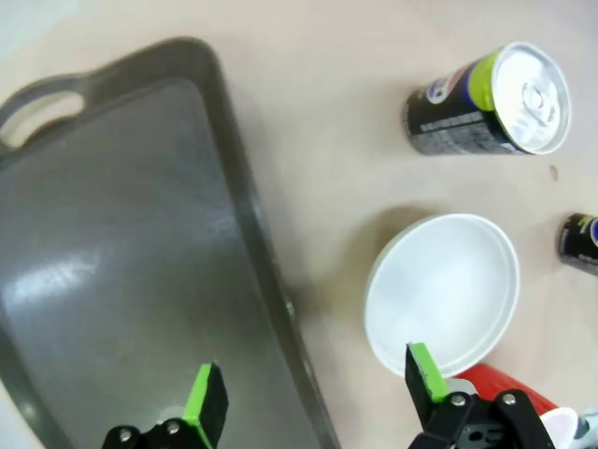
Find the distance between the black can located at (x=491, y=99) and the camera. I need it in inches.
Looks like 4.6 in.

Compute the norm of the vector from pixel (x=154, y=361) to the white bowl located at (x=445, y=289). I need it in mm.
Around 230 mm, point to point.

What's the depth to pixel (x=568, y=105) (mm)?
114 mm, roughly.

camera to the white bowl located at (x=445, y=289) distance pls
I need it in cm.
24.3 cm from the camera.

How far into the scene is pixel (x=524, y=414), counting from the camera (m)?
0.073 m, roughly.

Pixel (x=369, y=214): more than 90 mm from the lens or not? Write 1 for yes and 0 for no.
1

